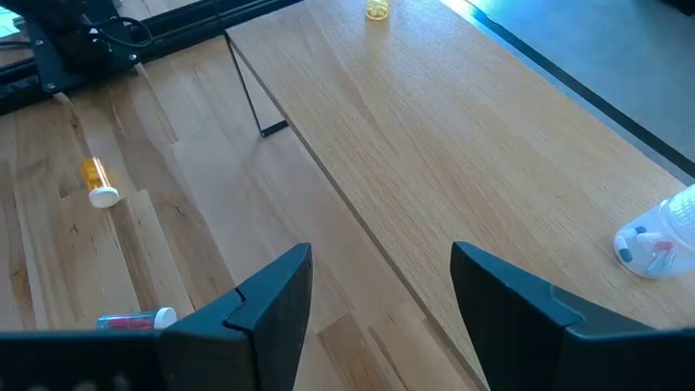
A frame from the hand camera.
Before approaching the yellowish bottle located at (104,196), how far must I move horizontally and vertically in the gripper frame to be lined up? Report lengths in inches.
left: 11.3 inches and down: 3.1 inches
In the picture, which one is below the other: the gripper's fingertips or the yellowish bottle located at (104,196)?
the gripper's fingertips
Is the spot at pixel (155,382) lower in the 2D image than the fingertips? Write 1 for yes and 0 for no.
1
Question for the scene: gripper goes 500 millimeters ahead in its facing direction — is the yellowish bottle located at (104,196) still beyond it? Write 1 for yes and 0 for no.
0
